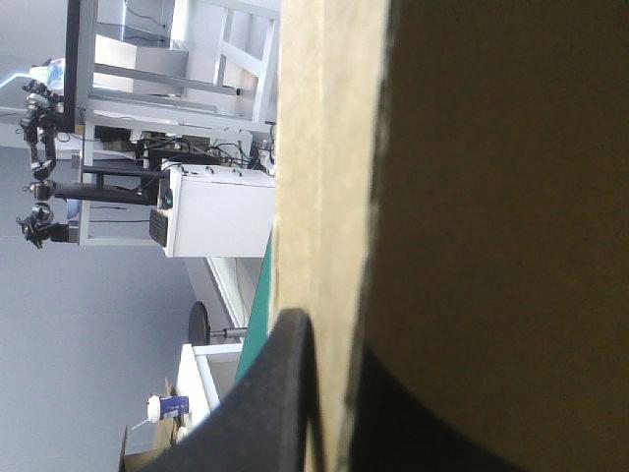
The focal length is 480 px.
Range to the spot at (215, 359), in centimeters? roughly 237 centimeters
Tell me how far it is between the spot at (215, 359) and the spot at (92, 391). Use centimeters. roughly 140 centimeters
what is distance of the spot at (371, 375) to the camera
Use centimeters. roughly 8 centimeters
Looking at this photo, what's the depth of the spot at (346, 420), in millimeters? roughly 71 millimeters
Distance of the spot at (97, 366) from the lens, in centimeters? roughly 339 centimeters
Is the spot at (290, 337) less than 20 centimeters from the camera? yes
